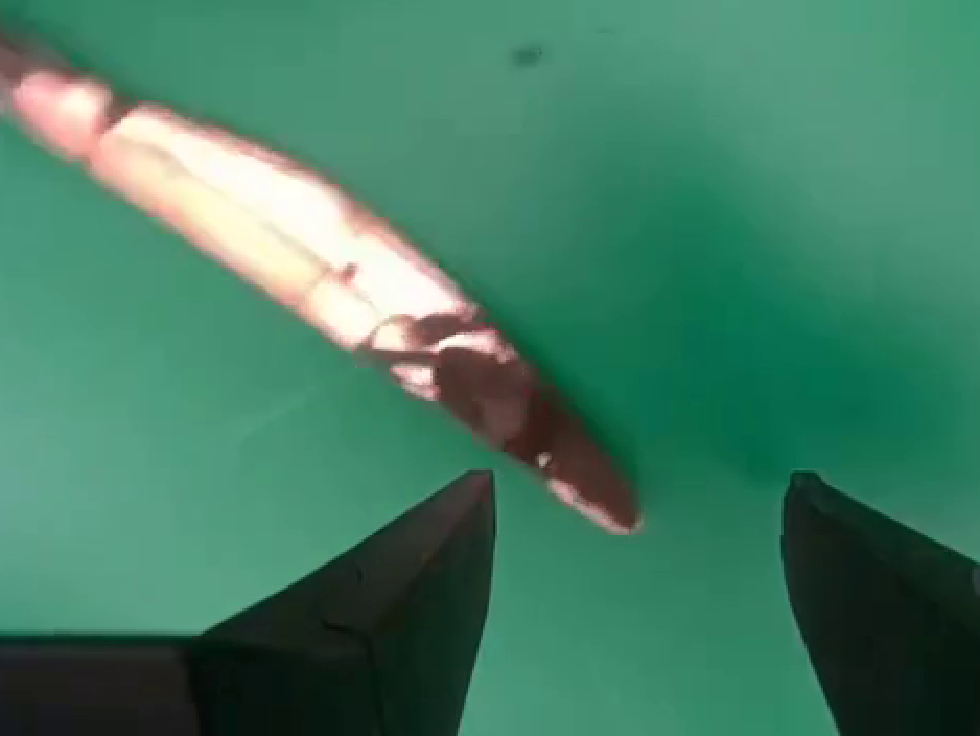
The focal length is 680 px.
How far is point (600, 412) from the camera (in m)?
0.117
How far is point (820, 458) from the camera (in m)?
0.114
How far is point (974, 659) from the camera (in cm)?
6.1
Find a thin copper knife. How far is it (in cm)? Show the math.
Pixel: (241, 199)
Edges: (257, 285), (328, 181)
Size in the image = √((328 − 257)² + (285 − 181)²) = 126 px
True size ≈ 2.3 cm
Depth = focal length × true size / size in the image = 680 × 2.3 / 126 = 12.4 cm
